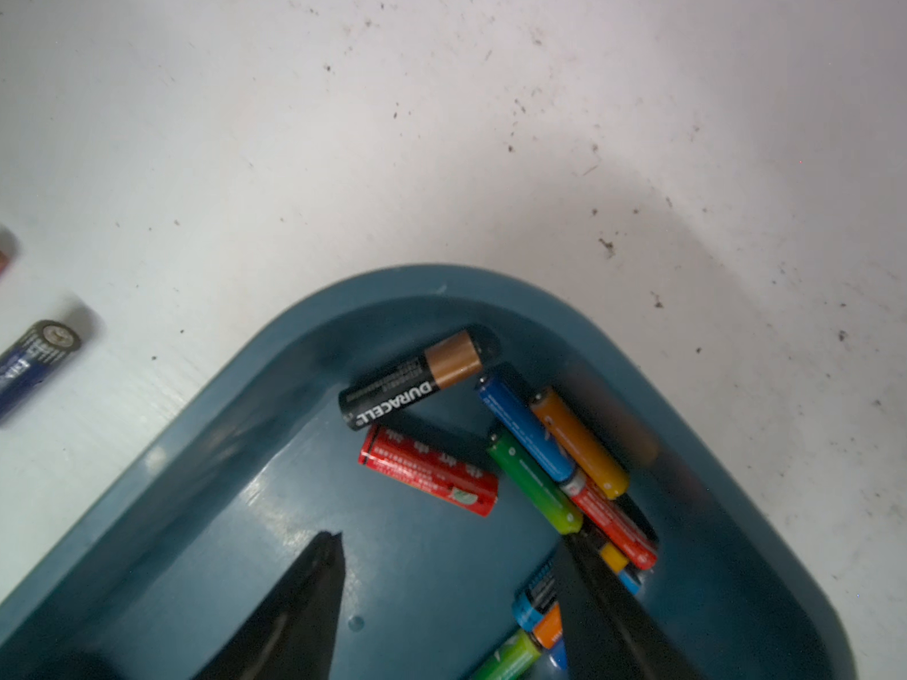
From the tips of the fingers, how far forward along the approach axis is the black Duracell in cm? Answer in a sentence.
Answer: The forward distance from the fingertips along the gripper's axis to the black Duracell is 4.4 centimetres.
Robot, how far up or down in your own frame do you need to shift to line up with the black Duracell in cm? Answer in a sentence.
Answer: In the wrist camera image, the vertical offset of the black Duracell from the gripper's pointing line is 1.9 centimetres up.
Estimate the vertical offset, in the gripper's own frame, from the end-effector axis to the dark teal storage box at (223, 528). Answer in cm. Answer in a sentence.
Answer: The up/down move of the end effector in its own frame that lines it up with the dark teal storage box at (223, 528) is 3.2 centimetres down.
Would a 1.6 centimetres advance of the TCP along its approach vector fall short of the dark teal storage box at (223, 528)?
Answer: yes
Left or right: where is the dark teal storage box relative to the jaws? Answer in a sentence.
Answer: The lateral correction needed for the dark teal storage box is to the left.
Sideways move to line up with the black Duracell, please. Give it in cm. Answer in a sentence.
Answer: The sideways correction needed to align the end effector with the black Duracell is 0.7 centimetres to the left.
